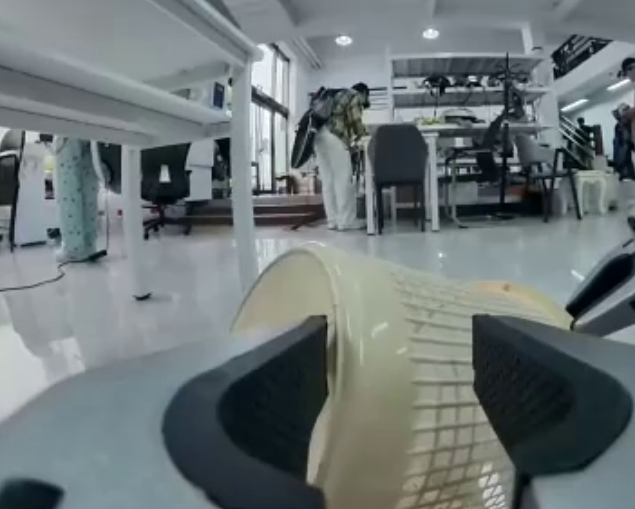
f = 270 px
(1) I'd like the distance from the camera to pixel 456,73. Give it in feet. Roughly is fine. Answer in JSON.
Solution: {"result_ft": 8}
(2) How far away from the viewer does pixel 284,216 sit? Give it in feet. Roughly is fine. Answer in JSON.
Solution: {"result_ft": 11}
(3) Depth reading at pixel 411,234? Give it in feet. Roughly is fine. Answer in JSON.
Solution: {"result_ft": 6}
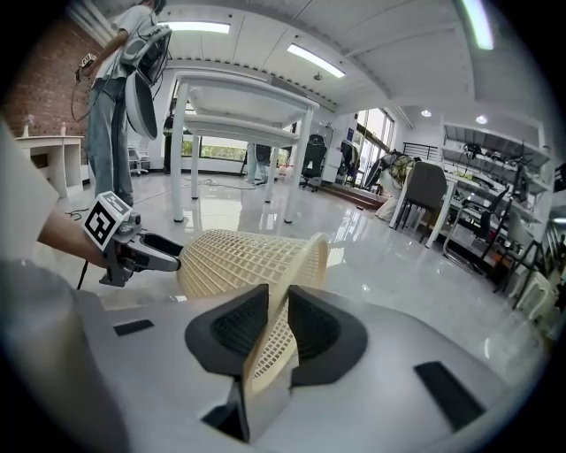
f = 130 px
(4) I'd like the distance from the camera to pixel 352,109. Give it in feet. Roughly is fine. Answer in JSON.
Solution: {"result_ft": 10}
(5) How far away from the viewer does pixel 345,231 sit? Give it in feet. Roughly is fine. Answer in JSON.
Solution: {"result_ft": 3}
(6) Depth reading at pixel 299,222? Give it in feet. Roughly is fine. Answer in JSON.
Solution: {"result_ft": 3}
